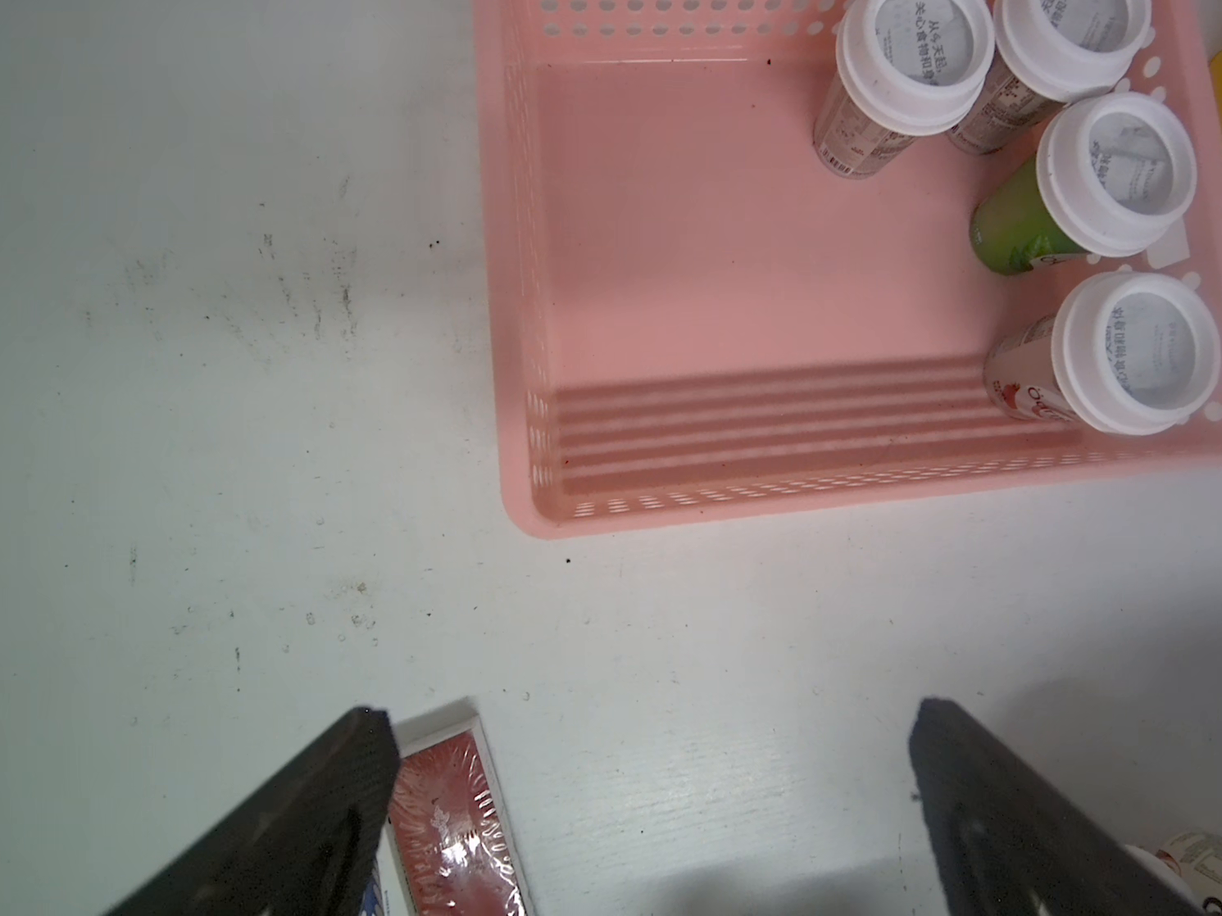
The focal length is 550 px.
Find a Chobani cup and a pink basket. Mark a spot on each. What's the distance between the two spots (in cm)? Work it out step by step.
Chobani cup: pixel (915, 40), depth ≈ 26.1 cm
Pink basket: pixel (751, 316), depth ≈ 31.2 cm
Gap across the image ≈ 13.3 cm
Depth gap = 31.2 − 26.1 = 5.1 cm
Straight-line distance = √(gap across the image² + depth gap²) = √(13.3² + 5.1²) = 14.2 cm
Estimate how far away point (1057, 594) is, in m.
0.315
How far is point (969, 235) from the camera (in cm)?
32.9
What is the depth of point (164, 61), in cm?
29.5
